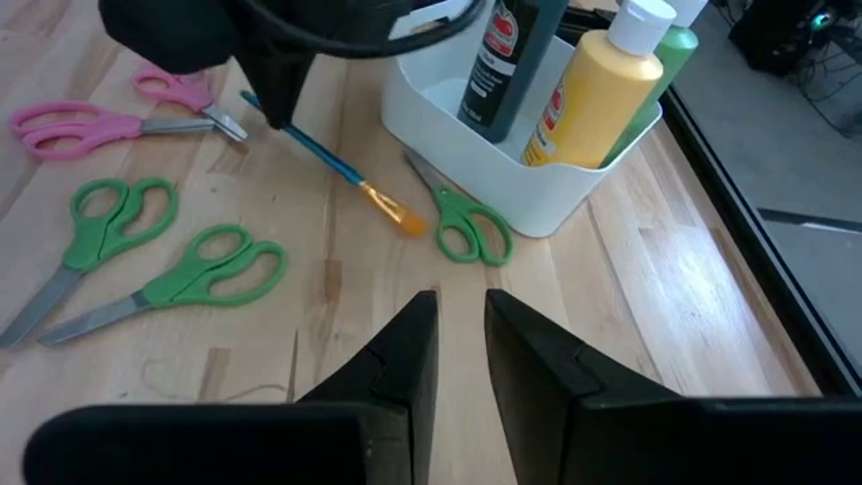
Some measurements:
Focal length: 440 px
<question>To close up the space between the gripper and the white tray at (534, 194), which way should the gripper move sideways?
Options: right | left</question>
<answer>right</answer>
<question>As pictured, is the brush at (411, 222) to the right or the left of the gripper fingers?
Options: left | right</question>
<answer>left</answer>
